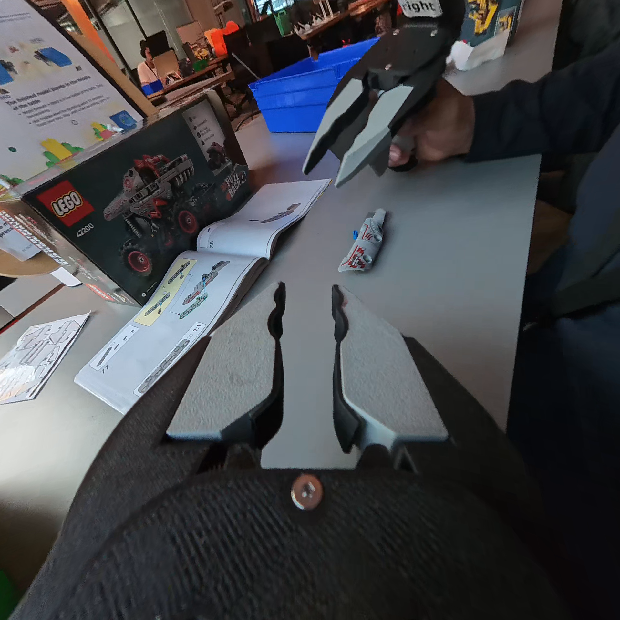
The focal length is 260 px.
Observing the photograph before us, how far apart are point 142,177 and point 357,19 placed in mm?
4693

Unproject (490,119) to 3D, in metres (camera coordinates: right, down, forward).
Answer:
(0.196, -0.206, 0.282)

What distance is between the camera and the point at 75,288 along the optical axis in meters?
0.40

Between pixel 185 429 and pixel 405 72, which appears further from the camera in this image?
pixel 405 72

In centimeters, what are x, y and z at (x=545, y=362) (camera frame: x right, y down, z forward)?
(14.7, 3.3, 16.3)

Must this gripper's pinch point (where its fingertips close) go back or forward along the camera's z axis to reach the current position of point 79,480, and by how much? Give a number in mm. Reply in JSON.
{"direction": "forward", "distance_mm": 38}

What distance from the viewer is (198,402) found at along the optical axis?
0.07 meters

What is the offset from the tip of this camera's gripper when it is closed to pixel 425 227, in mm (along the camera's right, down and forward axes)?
(119, -69, 115)

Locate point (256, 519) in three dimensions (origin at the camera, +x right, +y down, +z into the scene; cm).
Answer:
(-1.0, 3.7, 4.6)

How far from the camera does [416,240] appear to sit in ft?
0.85

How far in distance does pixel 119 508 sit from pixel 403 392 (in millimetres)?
69

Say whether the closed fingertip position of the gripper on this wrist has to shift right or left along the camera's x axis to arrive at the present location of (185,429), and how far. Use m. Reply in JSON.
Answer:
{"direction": "left", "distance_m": 0.030}

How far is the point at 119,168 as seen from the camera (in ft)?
0.89

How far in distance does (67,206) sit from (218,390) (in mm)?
279

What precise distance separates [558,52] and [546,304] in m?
1.11

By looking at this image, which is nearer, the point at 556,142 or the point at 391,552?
the point at 391,552

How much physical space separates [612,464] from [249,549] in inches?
6.81

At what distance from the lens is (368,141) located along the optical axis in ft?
0.77

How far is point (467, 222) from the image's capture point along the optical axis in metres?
0.26

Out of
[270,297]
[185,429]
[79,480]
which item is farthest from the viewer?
[79,480]

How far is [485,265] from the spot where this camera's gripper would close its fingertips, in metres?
0.16

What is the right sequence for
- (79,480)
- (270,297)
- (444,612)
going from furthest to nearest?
(79,480), (270,297), (444,612)

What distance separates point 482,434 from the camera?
6.4 cm

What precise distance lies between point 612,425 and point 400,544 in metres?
0.16

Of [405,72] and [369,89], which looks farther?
[369,89]

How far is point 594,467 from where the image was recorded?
12.5 centimetres

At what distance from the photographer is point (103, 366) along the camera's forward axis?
260mm
